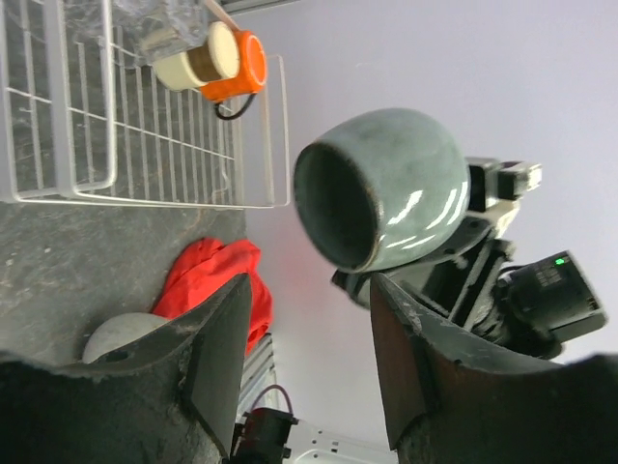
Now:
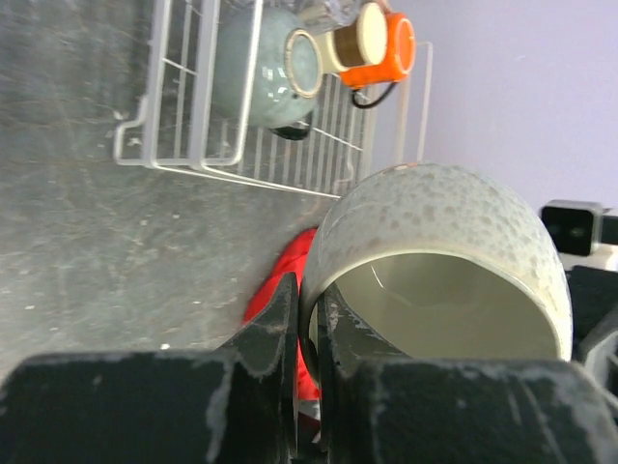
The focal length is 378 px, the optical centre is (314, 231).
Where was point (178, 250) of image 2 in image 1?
[56, 285]
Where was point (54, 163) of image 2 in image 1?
out of view
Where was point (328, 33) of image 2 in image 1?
[182, 53]
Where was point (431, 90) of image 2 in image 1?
[288, 97]
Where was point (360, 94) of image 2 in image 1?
[223, 106]
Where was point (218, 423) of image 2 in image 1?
on the gripper
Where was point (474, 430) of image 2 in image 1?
on the gripper
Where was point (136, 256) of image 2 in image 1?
[7, 299]
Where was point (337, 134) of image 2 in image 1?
[207, 147]
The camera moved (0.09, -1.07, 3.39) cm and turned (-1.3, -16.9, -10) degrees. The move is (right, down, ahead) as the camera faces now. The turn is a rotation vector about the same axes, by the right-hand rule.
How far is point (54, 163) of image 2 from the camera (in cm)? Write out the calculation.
Match in image 1: out of view, so can't triangulate
Estimated depth ≈ 27.9 cm
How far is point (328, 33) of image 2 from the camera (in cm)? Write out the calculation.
Match in image 1: (182, 53)
Lens distortion: small
Without the rotation = (182, 53) rotated by (1.3, 16.9, 10) degrees = (329, 41)
Disparity in y = 41 − 33 = 8 px, too small to triangulate
Estimated depth ≈ 41.8 cm
